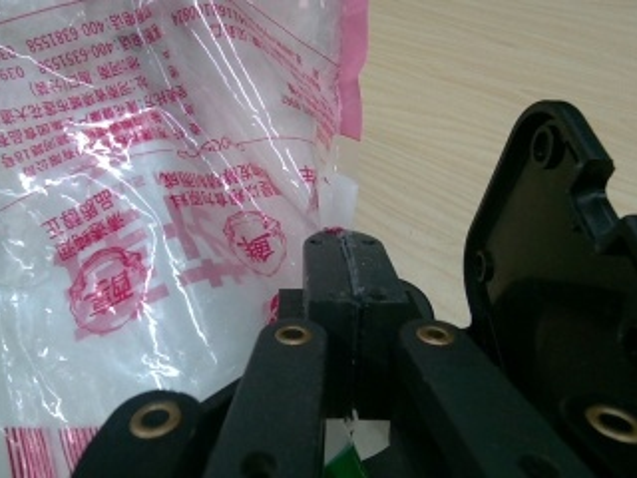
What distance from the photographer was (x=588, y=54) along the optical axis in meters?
0.364

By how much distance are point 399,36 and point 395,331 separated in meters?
0.412

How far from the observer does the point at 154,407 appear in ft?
0.197

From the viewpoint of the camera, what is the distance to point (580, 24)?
0.392 m

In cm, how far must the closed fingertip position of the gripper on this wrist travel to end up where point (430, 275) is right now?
15.8

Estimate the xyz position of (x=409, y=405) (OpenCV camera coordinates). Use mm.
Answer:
(15, 28, 73)

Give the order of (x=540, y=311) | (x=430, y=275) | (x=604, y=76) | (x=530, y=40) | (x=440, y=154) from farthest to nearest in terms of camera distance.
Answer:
(x=530, y=40)
(x=604, y=76)
(x=440, y=154)
(x=430, y=275)
(x=540, y=311)

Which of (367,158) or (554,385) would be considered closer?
(554,385)

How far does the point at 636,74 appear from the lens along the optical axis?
1.113ft

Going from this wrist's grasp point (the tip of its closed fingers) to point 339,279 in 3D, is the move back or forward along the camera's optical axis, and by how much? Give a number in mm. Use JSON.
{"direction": "back", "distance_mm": 21}

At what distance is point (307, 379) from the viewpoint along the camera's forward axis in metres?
0.064

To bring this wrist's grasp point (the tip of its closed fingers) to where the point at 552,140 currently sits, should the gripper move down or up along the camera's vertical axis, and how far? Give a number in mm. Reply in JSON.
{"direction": "up", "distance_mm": 28}

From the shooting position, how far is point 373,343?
8.3 cm

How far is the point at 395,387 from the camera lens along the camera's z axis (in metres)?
0.080

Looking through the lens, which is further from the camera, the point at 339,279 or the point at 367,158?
the point at 367,158

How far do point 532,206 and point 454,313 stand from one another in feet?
0.474

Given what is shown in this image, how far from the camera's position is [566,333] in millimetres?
94

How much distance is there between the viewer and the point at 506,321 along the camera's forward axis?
0.412ft

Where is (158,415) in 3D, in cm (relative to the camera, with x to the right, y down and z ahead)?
(-2.2, 2.4, 5.9)

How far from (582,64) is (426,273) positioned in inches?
9.49

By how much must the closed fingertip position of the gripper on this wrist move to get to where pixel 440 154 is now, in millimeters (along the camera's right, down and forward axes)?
(84, -68, 205)

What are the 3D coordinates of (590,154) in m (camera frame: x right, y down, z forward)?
(0.051, -0.016, 0.082)

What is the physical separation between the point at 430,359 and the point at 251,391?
28 millimetres

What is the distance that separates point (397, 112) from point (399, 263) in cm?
14.9

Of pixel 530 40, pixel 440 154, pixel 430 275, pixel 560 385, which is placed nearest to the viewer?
pixel 560 385

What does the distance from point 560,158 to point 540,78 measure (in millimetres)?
310

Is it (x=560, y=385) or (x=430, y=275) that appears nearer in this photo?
(x=560, y=385)
